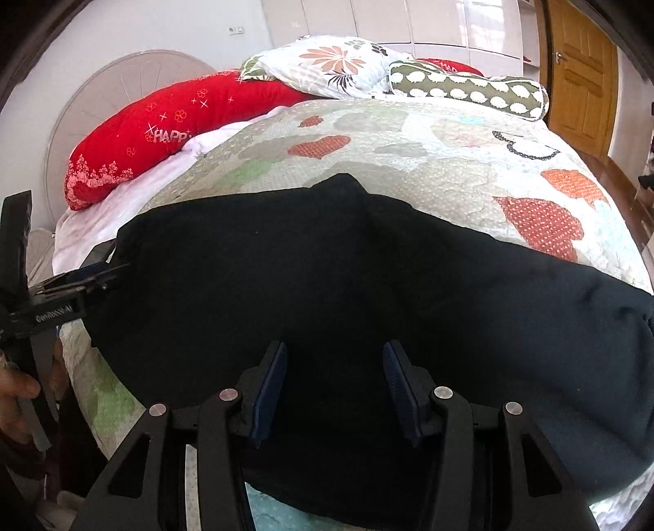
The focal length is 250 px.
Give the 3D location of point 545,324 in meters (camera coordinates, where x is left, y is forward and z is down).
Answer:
(-0.115, 0.099, 0.023)

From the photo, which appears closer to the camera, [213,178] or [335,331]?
[335,331]

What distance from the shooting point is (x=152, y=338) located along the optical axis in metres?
0.137

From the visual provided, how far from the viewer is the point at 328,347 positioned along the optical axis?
0.123 meters

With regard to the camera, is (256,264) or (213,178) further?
(213,178)

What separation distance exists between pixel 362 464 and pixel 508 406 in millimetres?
64

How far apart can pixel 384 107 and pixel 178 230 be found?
44.4cm

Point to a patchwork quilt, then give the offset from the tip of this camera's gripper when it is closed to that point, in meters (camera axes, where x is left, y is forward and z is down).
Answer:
(429, 143), offset (-0.128, 0.155, -0.223)

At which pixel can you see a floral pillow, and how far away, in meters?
(335, 65), 0.499 meters

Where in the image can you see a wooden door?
(580, 73)

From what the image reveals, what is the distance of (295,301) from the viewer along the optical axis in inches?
5.55

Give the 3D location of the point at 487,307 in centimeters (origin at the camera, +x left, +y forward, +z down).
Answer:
(-8.3, 11.7, 1.4)

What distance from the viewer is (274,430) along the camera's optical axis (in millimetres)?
102

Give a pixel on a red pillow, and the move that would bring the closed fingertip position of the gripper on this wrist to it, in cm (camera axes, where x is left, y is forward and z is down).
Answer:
[171,130], offset (47.9, 40.1, -48.3)

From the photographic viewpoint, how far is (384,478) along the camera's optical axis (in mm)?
81

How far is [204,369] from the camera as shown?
12.1 cm

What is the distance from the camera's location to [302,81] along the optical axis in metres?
0.522

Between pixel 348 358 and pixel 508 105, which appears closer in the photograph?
pixel 348 358

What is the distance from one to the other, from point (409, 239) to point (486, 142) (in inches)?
10.29

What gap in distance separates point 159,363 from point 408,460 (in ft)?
0.488

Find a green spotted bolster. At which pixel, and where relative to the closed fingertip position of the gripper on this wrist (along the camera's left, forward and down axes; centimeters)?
(469, 90), offset (-31.7, 26.4, -48.4)

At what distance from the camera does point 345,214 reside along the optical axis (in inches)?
7.01
